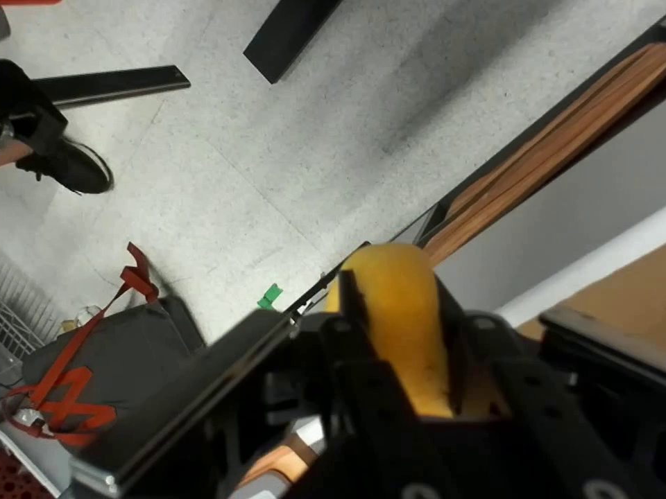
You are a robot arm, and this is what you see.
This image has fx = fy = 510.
Query: Please report the distance between the lens and the orange plushy at <404, 329>. I need it in m. Round it. Just the number.
Result: 0.14
Query: what's the real distance the orange plushy at <404, 329> to the spot at pixel <440, 251>
I need it in m. Round it. Just the number.
Result: 0.41
Query: Tell me the distance between the camera and the spot at pixel <643, 215>. I need it in m. Round it. Just the number.
Result: 0.22
Query: Tell me the distance between the camera and the spot at pixel <440, 251>. I need it in m. Round it. Just the number.
Result: 0.54
Query: Which sits further from the lens, the spot at pixel <248, 251> or the spot at pixel <422, 275>?
Result: spot at pixel <248, 251>
